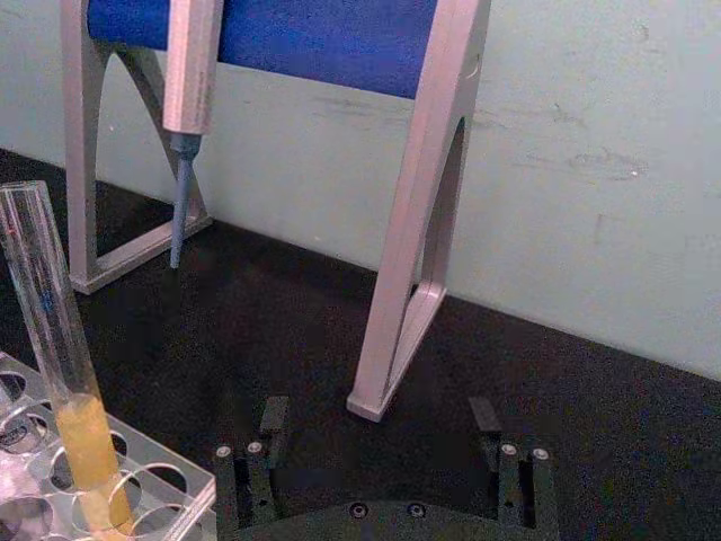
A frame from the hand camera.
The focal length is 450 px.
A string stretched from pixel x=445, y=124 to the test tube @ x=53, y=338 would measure 7.9 inches.
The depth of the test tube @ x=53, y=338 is 6.0 inches.
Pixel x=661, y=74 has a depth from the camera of 11.7 inches.
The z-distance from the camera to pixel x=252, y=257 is 18.4 inches.
